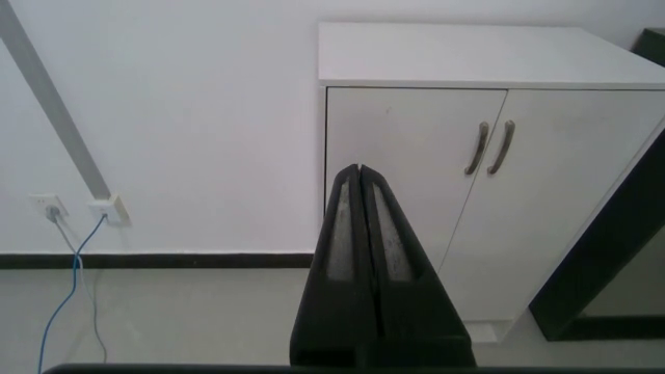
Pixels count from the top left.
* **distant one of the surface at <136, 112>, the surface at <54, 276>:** surface at <54, 276>
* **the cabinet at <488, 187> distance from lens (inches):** 18.6
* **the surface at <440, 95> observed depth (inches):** 14.8
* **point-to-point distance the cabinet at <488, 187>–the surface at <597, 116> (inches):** 5.8
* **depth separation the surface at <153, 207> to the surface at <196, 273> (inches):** 5.3
